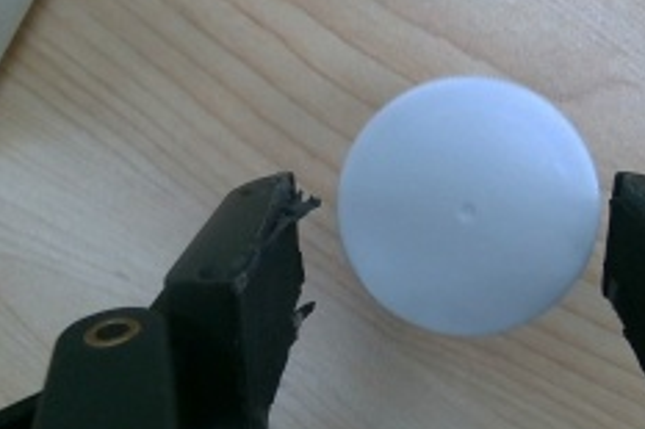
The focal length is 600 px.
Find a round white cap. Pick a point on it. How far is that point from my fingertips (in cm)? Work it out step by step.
Where the fingertips would meet: pixel (453, 220), depth ≈ 11.2 cm
Round white cap: pixel (469, 197), depth ≈ 9.3 cm
Ahead = object depth - fingertip depth = 9.3 - 11.2 = -1.9 cm
Right of the fingertips ≈ 0.1 cm
Down from the fingertips ≈ -0.5 cm
Straight-line distance = √(ahead² + right² + down²) = √((-1.9)² + 0.1² + (-0.5)²) = 2.0 cm
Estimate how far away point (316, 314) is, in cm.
15.0
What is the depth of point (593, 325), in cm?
14.7
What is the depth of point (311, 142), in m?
0.144
